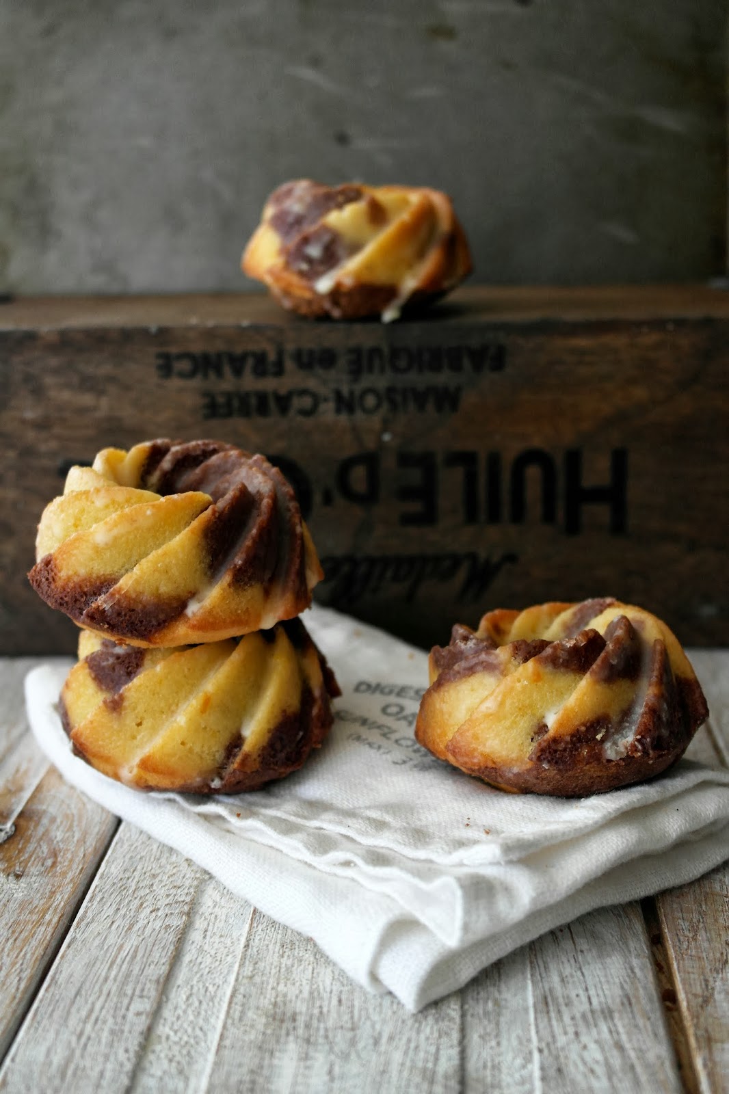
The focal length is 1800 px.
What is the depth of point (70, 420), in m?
0.683
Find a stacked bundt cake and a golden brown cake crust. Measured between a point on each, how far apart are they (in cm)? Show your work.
Stacked bundt cake: at (186, 617), depth ≈ 51.3 cm
Golden brown cake crust: at (175, 545), depth ≈ 51.0 cm
Offset across the image ≈ 2.1 cm
Depth offset = 51.3 − 51.0 = 0.3 cm
Straight-line distance = √(offset across the image² + depth offset²) = √(2.1² + 0.3²) = 2.1 cm
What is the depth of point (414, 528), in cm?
69.6
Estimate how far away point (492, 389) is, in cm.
67.8
